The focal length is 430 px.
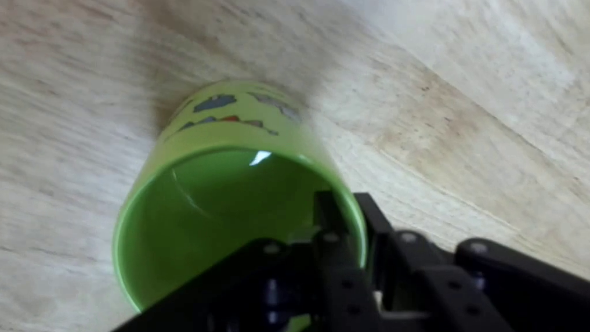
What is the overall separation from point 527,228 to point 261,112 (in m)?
0.254

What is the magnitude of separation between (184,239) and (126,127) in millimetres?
64

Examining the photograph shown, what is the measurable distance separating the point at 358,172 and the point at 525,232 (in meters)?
0.154

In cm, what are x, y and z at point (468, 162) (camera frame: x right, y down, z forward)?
(11.1, -0.2, 28.0)

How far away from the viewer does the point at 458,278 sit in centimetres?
10.2

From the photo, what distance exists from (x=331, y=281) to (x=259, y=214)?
14.3cm

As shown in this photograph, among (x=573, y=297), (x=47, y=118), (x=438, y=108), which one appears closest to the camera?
(x=573, y=297)

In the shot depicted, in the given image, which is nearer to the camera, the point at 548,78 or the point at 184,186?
the point at 184,186

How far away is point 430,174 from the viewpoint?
0.277 meters

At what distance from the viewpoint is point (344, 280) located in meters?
0.100

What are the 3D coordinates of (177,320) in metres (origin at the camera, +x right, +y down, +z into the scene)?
(-0.026, 0.033, 0.090)

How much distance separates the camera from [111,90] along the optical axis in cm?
20.1

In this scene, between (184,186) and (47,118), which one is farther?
(184,186)

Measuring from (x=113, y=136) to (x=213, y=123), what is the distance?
0.090 meters

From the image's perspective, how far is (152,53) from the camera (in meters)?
0.199

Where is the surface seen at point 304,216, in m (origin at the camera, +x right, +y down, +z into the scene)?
(0.005, 0.026, 0.220)

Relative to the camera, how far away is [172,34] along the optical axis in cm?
19.7

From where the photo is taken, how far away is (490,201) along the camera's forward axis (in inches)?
11.90

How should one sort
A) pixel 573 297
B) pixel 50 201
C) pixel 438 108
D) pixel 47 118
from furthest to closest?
pixel 438 108 > pixel 50 201 > pixel 47 118 > pixel 573 297

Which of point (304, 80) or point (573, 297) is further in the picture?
point (304, 80)

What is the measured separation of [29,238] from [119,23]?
130mm

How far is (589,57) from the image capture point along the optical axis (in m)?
0.265

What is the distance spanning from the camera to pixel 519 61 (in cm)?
25.4
